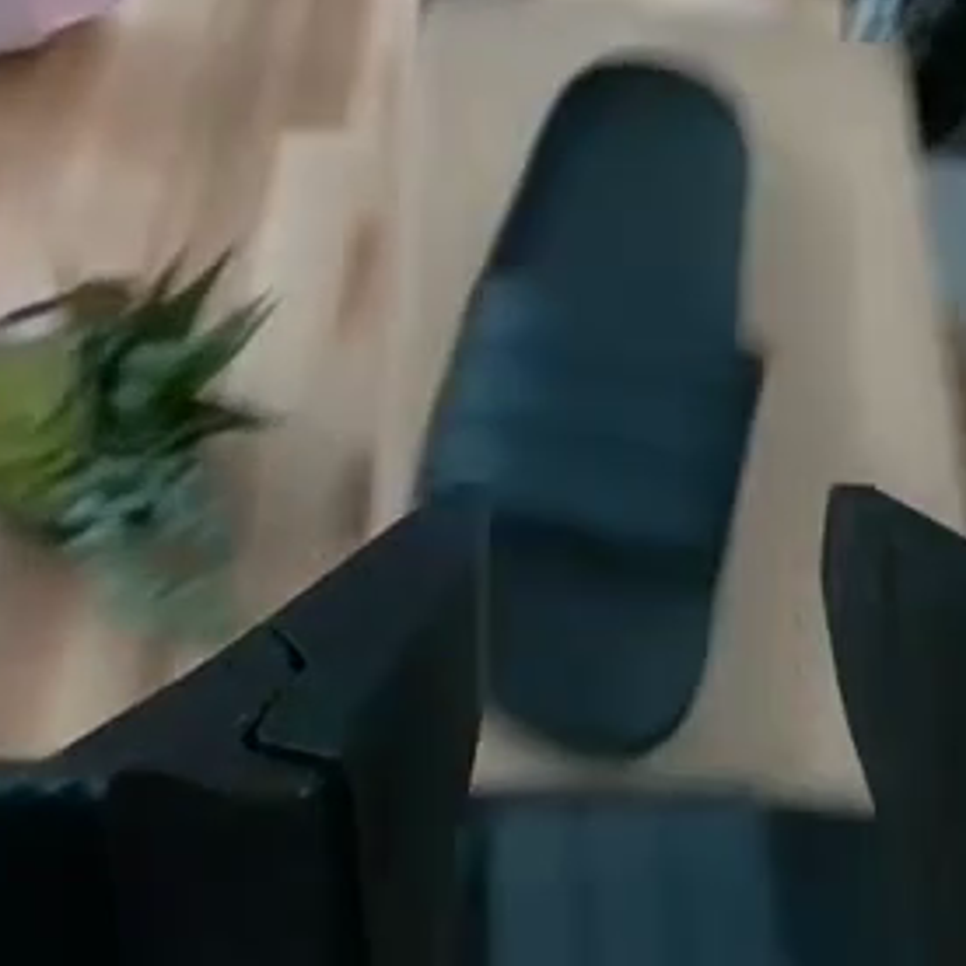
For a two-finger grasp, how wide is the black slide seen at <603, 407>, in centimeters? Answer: 8.8 cm
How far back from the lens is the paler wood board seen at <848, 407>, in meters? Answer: 0.402 m
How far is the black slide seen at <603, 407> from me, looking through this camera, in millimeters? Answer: 330 mm
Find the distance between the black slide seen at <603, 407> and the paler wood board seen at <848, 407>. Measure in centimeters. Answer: 11.4 cm
